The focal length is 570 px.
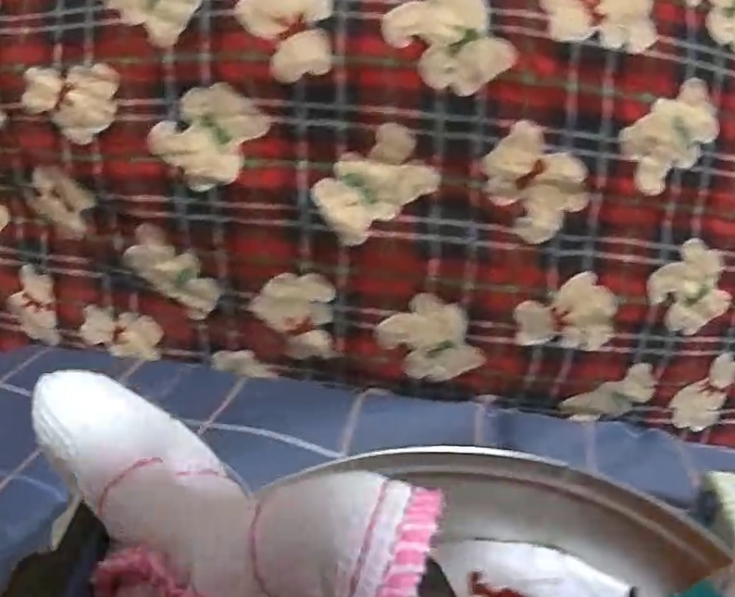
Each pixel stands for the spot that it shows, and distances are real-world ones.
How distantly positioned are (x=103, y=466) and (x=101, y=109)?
0.322m

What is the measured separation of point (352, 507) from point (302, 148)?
29.4 centimetres

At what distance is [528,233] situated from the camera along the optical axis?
36.1cm

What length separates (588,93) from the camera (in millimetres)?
321

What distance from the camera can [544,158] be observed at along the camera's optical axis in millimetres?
340

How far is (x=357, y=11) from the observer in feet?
1.027

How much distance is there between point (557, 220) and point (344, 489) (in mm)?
309

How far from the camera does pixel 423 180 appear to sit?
353 millimetres

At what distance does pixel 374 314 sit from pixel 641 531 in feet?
0.745

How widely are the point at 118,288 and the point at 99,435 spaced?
360 mm

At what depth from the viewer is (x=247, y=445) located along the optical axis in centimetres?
33.9

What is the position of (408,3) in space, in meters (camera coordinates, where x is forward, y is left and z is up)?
(0.310, -0.034, 0.177)

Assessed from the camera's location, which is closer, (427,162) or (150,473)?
(150,473)

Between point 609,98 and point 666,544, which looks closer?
point 666,544

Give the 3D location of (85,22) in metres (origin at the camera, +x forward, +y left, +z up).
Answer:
(0.318, 0.177, 0.195)

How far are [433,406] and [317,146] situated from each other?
0.201 metres

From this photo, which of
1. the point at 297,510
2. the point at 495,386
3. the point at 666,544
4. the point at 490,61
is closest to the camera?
the point at 297,510

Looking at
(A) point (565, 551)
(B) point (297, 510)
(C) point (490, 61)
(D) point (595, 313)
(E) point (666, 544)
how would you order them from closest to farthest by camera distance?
(B) point (297, 510)
(E) point (666, 544)
(A) point (565, 551)
(C) point (490, 61)
(D) point (595, 313)

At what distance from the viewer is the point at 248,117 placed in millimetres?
341

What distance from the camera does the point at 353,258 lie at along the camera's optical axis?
37.4cm

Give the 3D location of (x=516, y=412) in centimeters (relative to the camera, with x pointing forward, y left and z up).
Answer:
(42.0, -11.7, -8.3)

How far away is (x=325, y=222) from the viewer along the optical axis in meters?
0.364

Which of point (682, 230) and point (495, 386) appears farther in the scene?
point (495, 386)
